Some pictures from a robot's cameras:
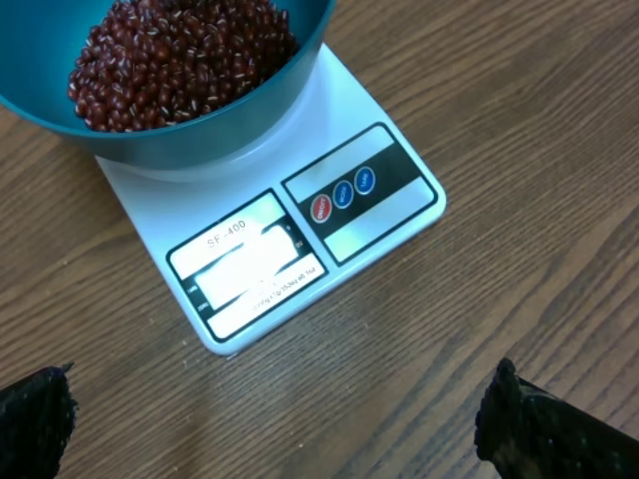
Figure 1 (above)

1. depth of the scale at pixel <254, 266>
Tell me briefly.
About 22.4 cm.
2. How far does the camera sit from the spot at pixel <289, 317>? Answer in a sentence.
It's roughly 22.4 cm from the lens.
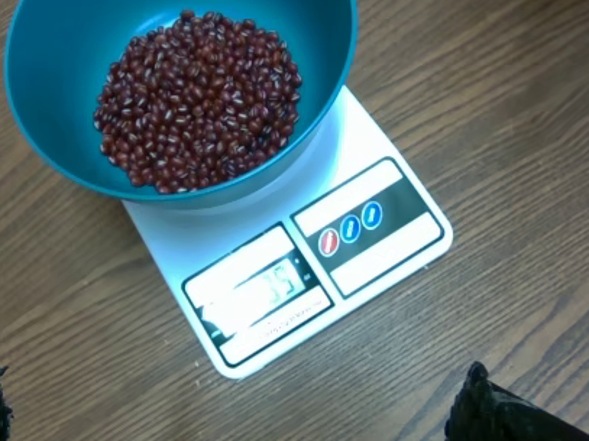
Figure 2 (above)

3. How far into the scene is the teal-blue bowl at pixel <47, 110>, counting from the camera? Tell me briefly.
Around 22.8 cm.
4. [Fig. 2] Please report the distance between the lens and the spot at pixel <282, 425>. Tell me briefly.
Maybe 25.6 cm.
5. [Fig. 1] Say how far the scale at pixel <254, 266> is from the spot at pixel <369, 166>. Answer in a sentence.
It's about 8.3 cm.
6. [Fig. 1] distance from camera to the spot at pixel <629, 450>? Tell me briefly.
Roughly 6.6 cm from the viewpoint.
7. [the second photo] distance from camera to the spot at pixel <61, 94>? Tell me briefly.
About 24.4 cm from the camera.
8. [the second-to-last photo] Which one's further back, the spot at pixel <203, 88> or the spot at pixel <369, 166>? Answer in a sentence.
The farther one is the spot at pixel <369, 166>.
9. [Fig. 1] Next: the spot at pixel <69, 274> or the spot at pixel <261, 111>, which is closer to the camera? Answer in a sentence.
The closer one is the spot at pixel <261, 111>.
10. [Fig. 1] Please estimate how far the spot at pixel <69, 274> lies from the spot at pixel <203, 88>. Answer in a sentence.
The distance is about 13.2 cm.
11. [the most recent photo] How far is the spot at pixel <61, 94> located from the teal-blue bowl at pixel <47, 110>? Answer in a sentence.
My estimate is 2.0 cm.
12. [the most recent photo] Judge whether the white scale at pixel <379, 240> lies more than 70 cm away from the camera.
No.
